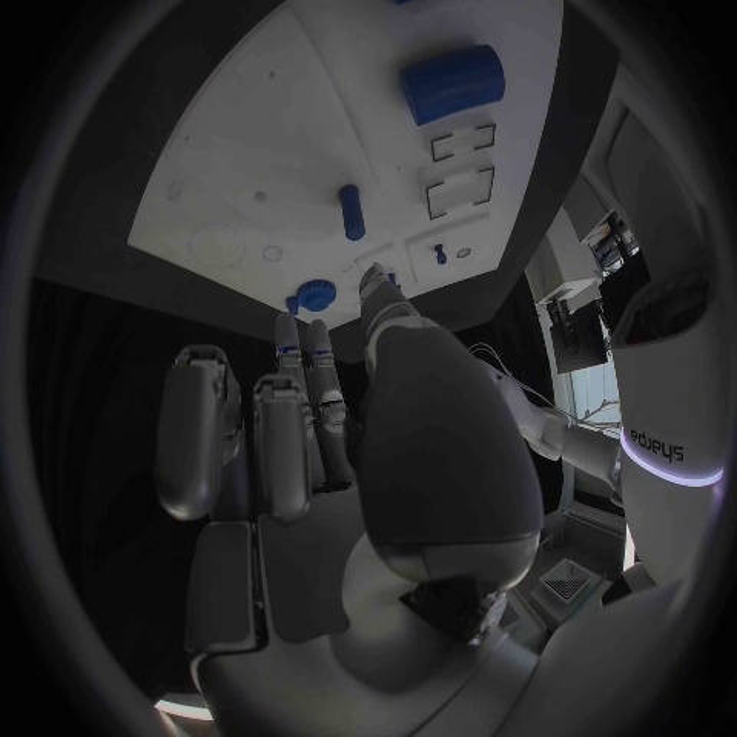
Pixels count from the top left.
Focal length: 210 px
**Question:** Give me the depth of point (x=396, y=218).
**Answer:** The depth is 204 mm.

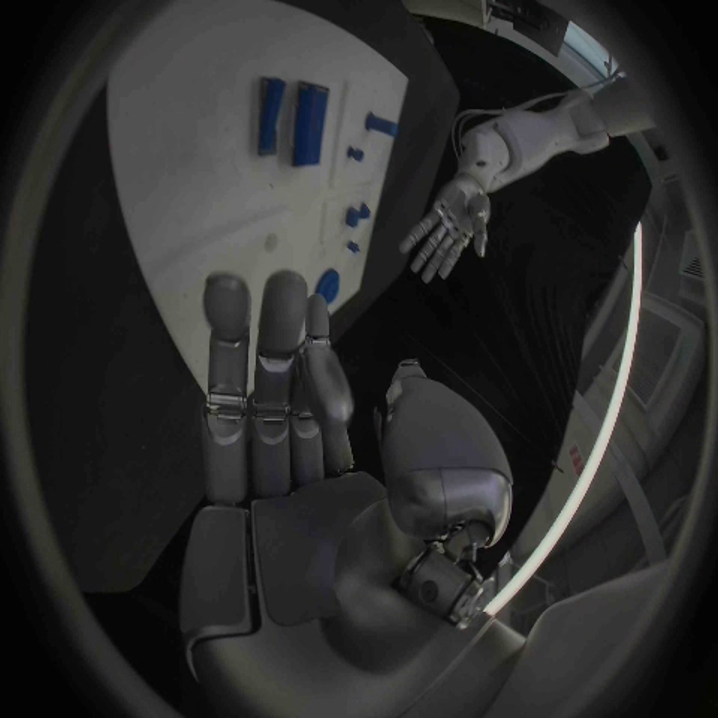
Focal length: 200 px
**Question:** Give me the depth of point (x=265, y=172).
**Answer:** The depth is 148 mm.

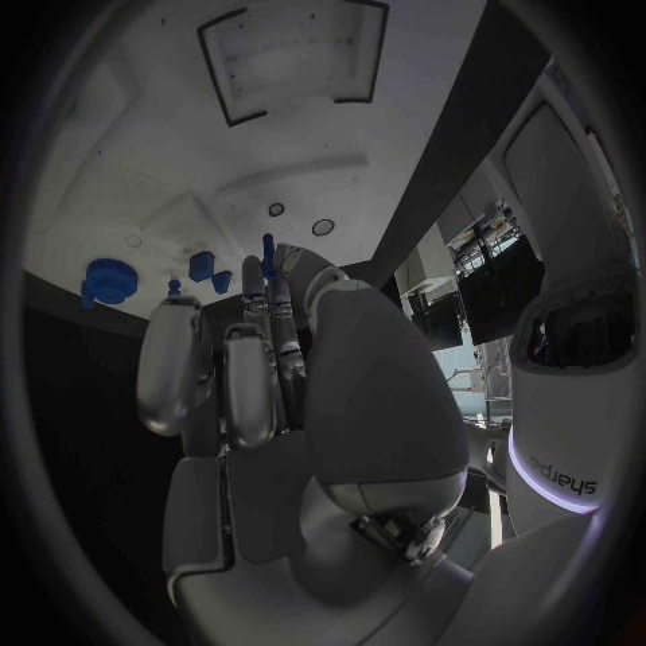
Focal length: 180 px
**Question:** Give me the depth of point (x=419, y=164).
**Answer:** The depth is 117 mm.

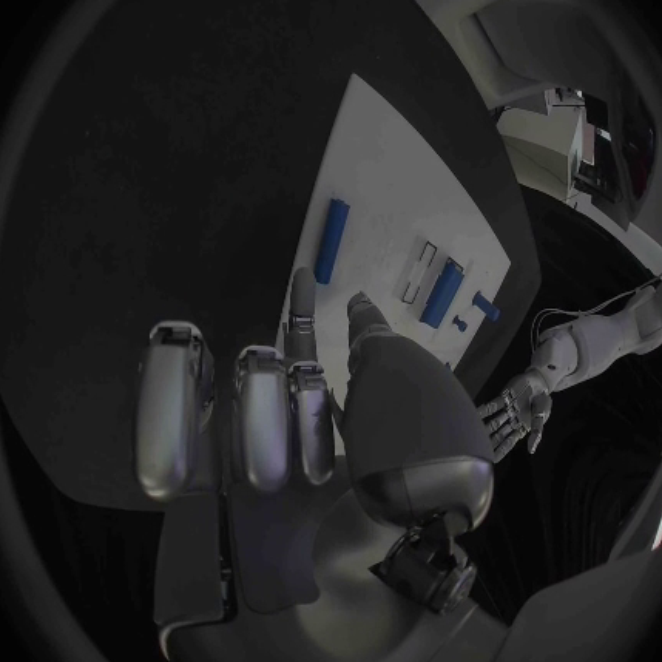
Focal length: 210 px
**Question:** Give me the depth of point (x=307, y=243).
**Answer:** The depth is 148 mm.

